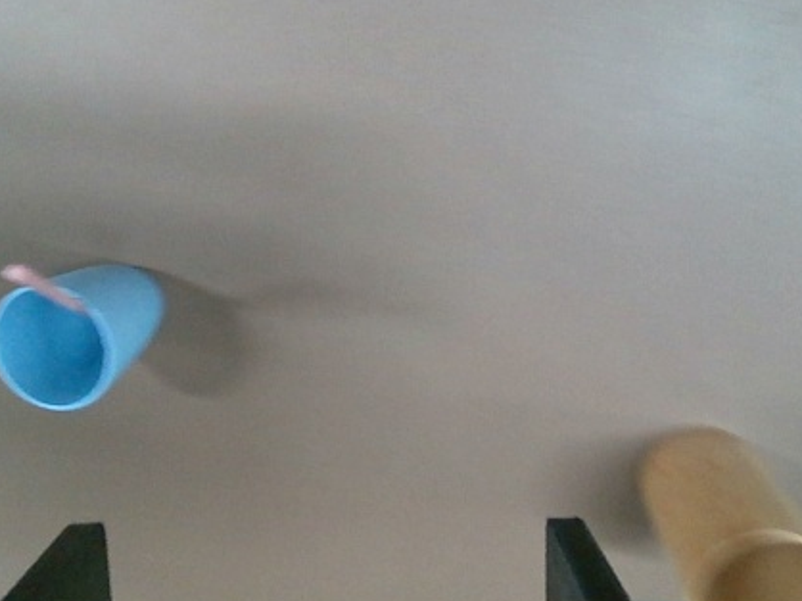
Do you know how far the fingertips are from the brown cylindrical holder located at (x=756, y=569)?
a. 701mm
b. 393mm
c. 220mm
b

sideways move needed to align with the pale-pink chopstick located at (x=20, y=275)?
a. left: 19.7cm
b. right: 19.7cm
a

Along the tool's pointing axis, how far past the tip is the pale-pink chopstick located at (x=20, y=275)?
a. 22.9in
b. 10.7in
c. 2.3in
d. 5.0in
b

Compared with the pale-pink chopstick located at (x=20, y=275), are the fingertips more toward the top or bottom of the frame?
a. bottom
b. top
a

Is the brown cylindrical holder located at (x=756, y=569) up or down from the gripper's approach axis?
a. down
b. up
a

